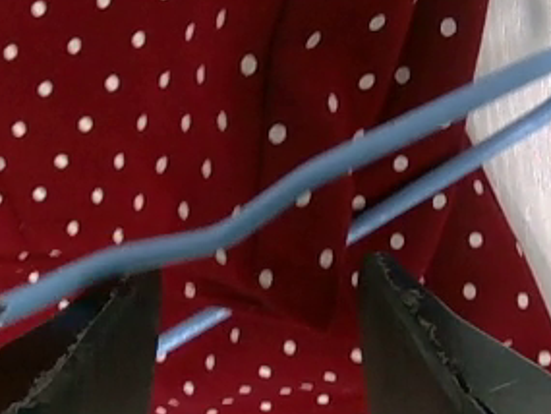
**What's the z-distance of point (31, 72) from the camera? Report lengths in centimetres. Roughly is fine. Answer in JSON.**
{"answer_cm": 20}

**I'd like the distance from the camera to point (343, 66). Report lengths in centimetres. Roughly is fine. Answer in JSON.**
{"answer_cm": 17}

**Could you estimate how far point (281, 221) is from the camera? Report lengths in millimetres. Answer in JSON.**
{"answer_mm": 173}

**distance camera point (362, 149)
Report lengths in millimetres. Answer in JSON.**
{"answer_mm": 170}

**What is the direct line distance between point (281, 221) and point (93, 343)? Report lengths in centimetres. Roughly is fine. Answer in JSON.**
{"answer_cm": 8}

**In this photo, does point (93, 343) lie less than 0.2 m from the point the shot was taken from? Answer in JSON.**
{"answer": true}

